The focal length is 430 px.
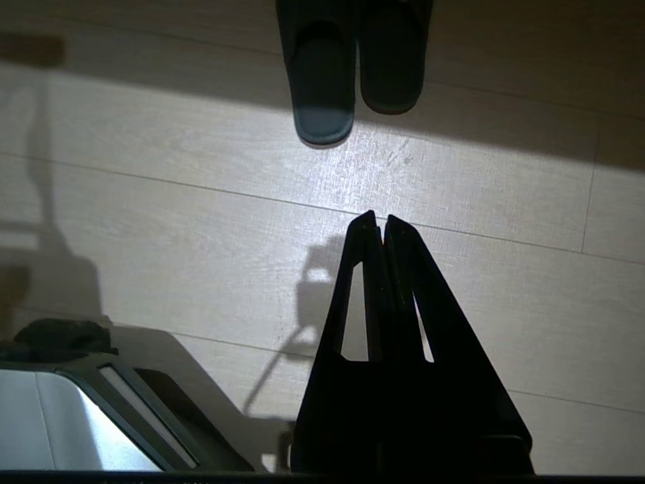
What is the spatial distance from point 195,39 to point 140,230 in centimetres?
27.0

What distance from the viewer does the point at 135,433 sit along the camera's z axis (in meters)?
0.343

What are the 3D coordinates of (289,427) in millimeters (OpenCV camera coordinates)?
(-43, 244, 570)

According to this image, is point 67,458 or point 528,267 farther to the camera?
point 528,267

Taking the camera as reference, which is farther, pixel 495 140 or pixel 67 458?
pixel 495 140

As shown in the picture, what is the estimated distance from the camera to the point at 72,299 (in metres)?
0.590

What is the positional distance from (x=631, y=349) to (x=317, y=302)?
0.424m

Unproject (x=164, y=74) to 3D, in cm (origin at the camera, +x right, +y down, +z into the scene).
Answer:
(-21.3, -22.7, 59.9)

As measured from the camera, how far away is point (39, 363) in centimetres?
34.2

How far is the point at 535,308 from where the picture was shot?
558mm

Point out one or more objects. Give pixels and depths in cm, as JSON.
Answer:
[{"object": "slippers", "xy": [322, 74], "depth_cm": 56.4}]

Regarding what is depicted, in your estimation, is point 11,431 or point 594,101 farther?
point 594,101

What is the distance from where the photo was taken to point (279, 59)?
59.4cm

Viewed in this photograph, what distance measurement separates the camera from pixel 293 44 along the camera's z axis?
22.03 inches

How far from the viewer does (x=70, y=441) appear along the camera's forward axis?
1.103 ft

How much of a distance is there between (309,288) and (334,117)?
0.226 meters

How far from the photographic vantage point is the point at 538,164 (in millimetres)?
567

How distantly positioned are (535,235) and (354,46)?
347mm
